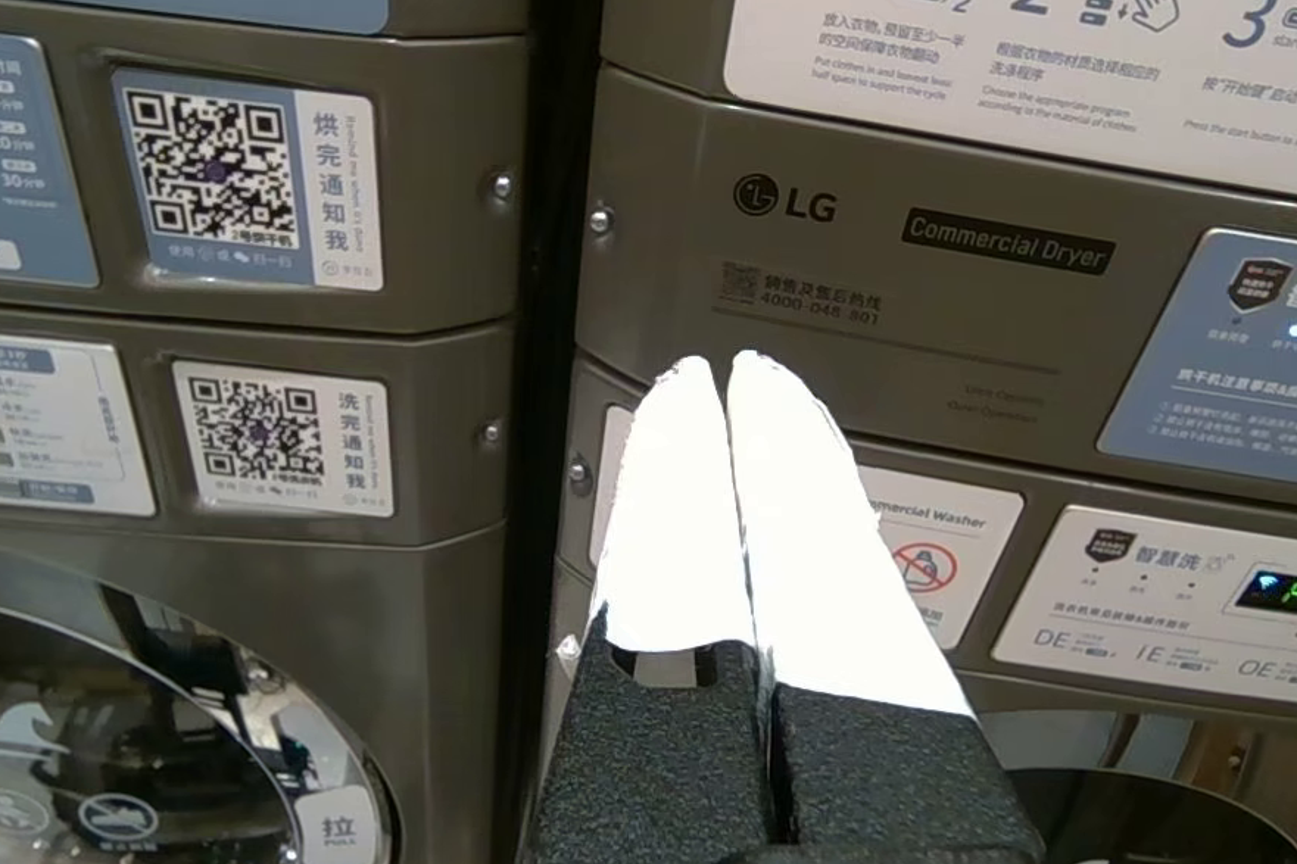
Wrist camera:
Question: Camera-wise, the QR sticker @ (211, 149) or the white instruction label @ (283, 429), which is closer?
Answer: QR sticker

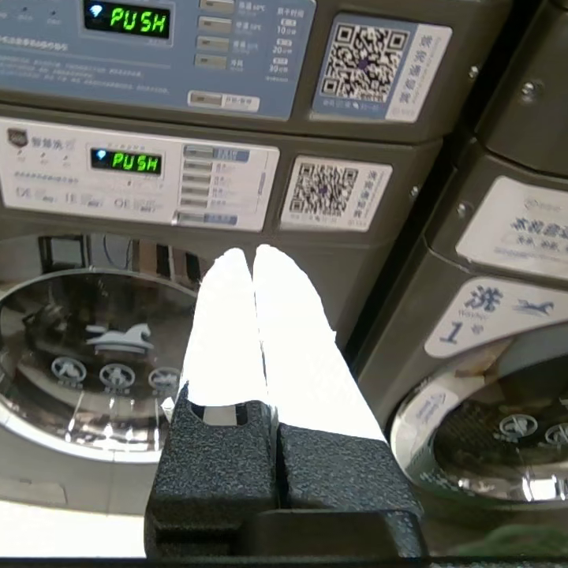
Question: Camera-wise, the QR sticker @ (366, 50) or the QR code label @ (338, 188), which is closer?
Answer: QR sticker

